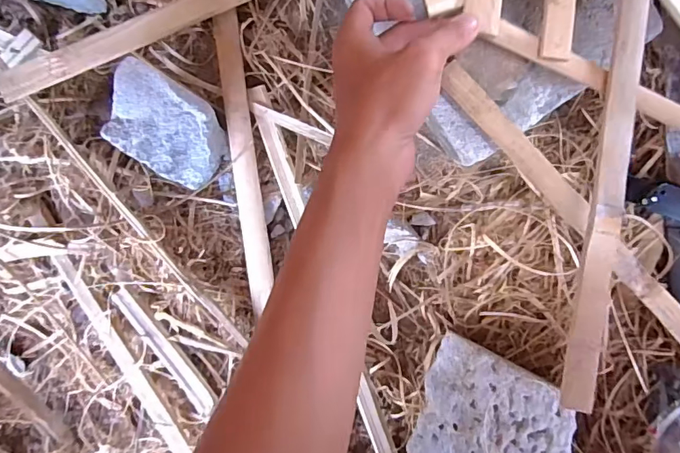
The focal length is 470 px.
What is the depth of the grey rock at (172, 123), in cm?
41.3
